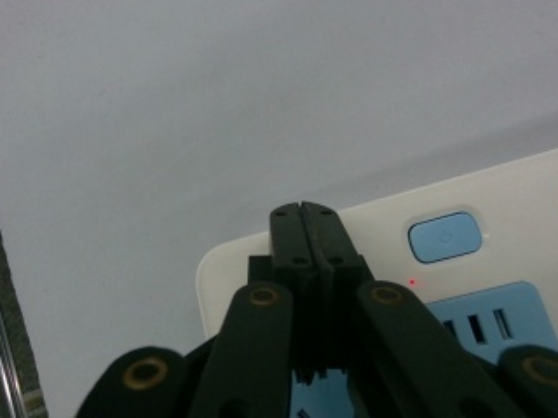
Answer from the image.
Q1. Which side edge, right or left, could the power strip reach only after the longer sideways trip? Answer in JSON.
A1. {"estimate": "left"}

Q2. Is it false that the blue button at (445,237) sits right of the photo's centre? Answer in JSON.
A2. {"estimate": "no"}

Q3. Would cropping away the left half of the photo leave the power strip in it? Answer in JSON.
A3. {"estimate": "yes"}

